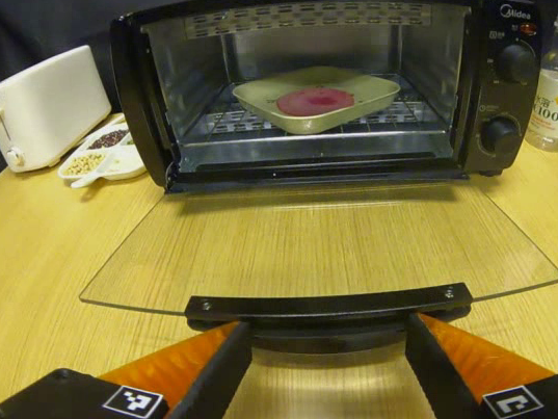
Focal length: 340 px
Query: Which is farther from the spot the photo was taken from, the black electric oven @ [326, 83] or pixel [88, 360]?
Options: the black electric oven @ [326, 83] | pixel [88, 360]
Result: the black electric oven @ [326, 83]
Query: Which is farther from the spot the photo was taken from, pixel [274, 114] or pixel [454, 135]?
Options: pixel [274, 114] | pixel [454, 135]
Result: pixel [274, 114]
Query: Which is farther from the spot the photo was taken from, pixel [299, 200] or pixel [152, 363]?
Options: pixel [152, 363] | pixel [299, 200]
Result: pixel [299, 200]
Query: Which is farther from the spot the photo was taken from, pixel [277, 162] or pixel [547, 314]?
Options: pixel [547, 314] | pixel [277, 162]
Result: pixel [277, 162]
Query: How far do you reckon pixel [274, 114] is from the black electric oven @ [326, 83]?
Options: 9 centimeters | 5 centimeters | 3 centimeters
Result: 9 centimeters
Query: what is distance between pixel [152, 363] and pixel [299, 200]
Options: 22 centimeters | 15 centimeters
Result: 22 centimeters
